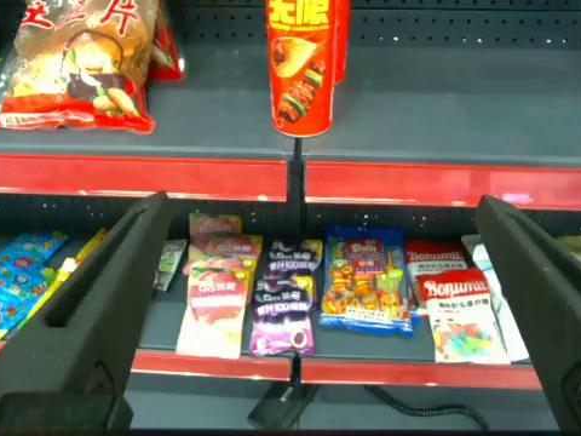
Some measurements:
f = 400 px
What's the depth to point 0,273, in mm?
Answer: 839
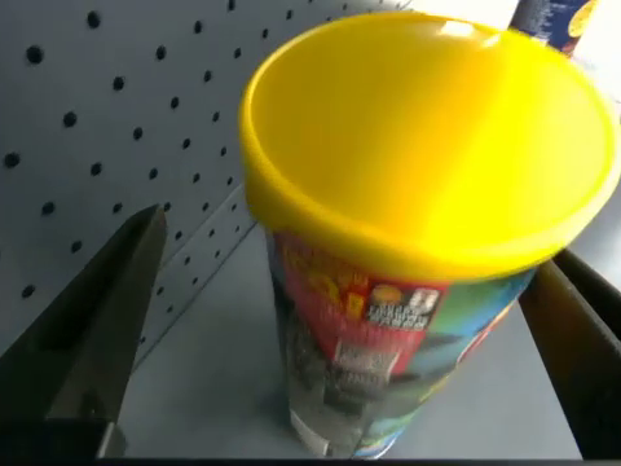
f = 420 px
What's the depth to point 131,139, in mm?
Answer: 209
